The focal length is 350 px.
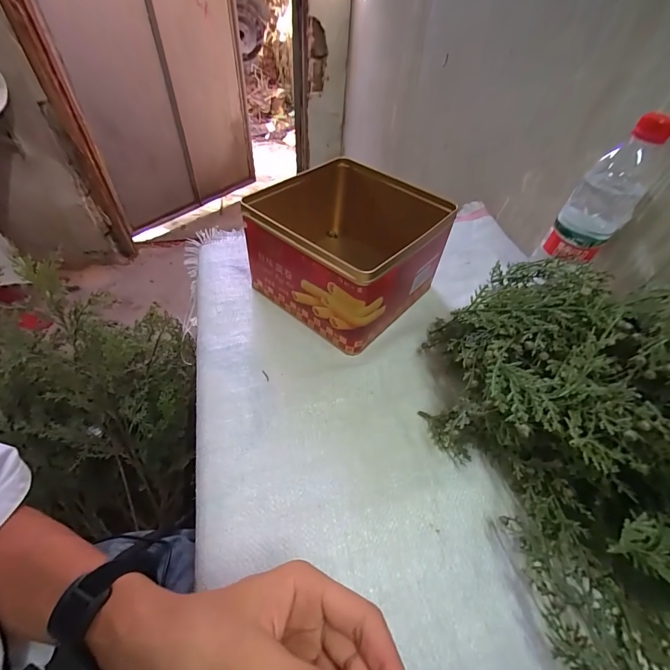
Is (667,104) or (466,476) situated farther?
(667,104)

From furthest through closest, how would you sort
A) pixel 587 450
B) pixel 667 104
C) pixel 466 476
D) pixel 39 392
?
pixel 39 392 → pixel 667 104 → pixel 466 476 → pixel 587 450

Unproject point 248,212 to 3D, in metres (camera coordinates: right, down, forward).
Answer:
(-0.093, -0.133, 0.376)

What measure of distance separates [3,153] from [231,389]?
60.12 inches

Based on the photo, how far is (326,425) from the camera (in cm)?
33.9

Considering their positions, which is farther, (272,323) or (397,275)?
(272,323)

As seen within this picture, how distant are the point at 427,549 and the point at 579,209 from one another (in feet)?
1.391

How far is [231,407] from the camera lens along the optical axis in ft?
1.135

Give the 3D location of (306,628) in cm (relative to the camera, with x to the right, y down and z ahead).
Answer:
(-1.6, 16.7, 19.5)

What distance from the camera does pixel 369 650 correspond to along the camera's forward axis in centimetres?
17.8

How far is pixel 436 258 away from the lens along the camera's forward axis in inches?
16.87

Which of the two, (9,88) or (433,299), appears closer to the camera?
(433,299)

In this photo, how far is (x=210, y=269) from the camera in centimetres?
49.2

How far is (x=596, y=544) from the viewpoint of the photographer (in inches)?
9.73

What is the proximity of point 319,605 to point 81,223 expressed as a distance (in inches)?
69.59

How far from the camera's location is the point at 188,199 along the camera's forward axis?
1.903m

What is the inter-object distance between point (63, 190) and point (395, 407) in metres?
1.641

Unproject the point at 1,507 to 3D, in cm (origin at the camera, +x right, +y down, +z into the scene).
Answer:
(-27.5, 14.2, 28.4)

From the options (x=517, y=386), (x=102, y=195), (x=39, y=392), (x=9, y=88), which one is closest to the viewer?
(x=517, y=386)

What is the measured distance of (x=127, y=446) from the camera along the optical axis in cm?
64.0

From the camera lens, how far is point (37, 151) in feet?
4.144

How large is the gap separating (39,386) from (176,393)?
0.745ft

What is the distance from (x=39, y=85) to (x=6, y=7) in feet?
0.619
